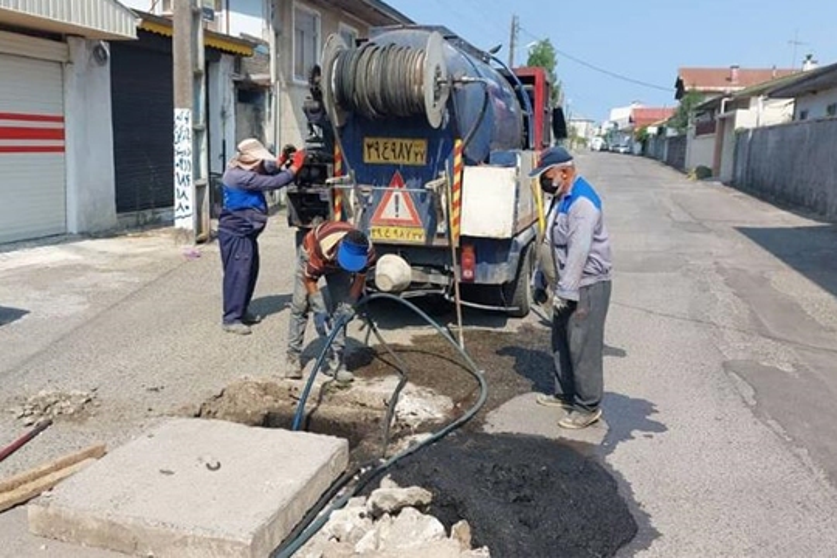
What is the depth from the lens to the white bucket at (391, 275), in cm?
626.2
